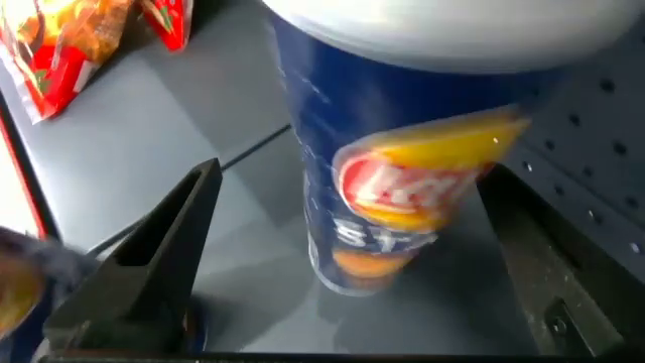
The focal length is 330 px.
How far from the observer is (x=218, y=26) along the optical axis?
36.3 cm

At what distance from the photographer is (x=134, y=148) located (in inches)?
11.24

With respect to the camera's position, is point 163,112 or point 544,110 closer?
point 544,110

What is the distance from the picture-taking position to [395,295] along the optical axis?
217 millimetres

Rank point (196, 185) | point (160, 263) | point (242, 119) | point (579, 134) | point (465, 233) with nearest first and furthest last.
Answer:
point (160, 263), point (196, 185), point (579, 134), point (465, 233), point (242, 119)

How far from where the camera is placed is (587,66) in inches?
6.40

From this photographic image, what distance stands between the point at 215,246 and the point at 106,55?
0.233 metres

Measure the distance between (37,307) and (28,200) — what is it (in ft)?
0.771

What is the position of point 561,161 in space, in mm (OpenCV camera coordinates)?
(148, -13, 203)

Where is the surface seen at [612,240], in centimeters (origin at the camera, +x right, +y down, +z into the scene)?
(17.9, 3.5, 20.3)

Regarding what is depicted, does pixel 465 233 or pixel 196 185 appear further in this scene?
pixel 465 233

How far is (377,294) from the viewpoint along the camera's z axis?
217mm

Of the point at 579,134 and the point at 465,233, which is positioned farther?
the point at 465,233

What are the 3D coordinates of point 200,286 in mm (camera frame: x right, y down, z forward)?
(-82, 71, 225)

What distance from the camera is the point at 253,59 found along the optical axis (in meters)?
0.336

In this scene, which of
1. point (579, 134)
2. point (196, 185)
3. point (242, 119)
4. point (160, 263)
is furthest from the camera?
point (242, 119)

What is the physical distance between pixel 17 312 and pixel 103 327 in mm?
44

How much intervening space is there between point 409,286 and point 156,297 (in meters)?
0.178

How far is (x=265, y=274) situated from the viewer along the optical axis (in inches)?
8.92

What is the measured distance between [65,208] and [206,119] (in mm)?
130

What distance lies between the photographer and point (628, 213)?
0.188 meters

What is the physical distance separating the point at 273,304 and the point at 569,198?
20.3cm

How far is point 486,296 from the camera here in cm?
21.4
